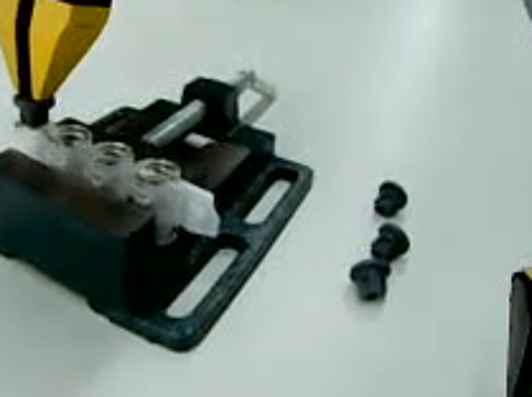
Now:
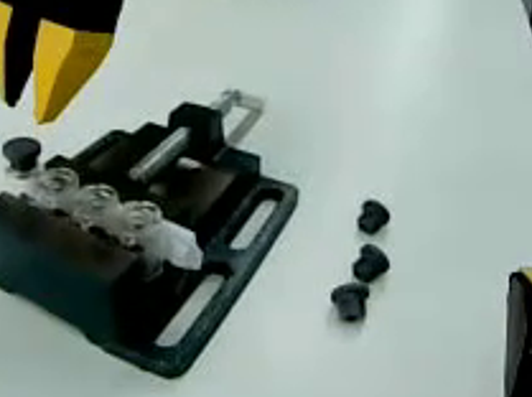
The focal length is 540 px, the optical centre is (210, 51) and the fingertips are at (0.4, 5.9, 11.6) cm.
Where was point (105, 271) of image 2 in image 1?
[118, 228]
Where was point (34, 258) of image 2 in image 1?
[40, 217]
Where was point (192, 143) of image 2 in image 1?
[206, 117]
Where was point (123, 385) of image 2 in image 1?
[131, 354]
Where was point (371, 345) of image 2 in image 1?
[388, 323]
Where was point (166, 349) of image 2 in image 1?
[177, 320]
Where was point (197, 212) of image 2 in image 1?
[213, 180]
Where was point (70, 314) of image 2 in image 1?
[75, 281]
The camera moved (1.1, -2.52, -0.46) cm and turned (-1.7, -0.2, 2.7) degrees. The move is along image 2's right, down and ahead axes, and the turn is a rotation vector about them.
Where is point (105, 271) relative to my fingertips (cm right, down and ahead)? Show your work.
In image 1: (118, 228)
Lens distortion: too large to triangulate
Depth ≈ 19.5 cm
Right of the camera ≈ -4.1 cm
Down from the camera ≈ 8.6 cm
Offset = (right, down, depth) - fingertips = (-4.1, 8.6, 19.5) - (0.4, 5.9, 11.6) = (-4.5, 2.7, 7.9) cm
Between the fingers? no
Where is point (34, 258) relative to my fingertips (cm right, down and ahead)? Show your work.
In image 1: (40, 217)
Lens distortion: too large to triangulate
Depth ≈ 20.7 cm
Right of the camera ≈ -7.4 cm
Down from the camera ≈ 8.8 cm
Offset = (right, down, depth) - fingertips = (-7.4, 8.8, 20.7) - (0.4, 5.9, 11.6) = (-7.8, 2.9, 9.1) cm
Between the fingers? no
